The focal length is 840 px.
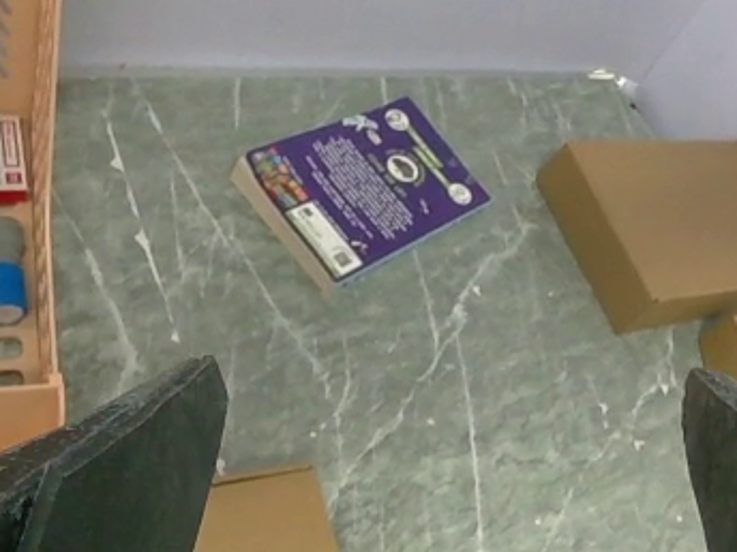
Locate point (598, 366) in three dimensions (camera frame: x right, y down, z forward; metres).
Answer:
(0.202, 0.080, 0.721)

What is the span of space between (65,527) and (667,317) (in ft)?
2.410

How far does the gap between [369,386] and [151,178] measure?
234 mm

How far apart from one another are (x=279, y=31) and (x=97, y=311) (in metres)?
0.317

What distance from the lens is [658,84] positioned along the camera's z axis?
100.3cm

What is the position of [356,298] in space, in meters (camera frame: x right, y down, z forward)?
(-0.008, 0.018, 0.673)

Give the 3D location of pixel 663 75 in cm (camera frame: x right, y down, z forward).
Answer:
(36.1, -24.6, 99.5)

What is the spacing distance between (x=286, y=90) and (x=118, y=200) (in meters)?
0.204

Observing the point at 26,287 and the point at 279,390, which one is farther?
the point at 279,390

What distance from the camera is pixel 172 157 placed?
2.258ft

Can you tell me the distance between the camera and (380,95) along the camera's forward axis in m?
0.821

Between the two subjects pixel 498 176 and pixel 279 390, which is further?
pixel 498 176

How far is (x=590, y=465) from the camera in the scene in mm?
659

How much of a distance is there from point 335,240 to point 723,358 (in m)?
0.381

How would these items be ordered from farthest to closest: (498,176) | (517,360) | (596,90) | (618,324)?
(596,90) > (498,176) > (618,324) > (517,360)

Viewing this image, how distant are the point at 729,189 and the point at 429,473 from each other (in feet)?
1.539

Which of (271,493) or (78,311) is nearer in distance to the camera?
(271,493)

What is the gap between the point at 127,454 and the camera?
0.371ft

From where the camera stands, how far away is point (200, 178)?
0.688 metres

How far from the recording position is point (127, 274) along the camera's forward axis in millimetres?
616

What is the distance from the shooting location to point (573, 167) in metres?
0.778

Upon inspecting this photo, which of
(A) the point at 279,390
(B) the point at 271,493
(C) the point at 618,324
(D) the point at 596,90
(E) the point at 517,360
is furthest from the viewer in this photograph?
(D) the point at 596,90

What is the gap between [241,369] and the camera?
604 millimetres
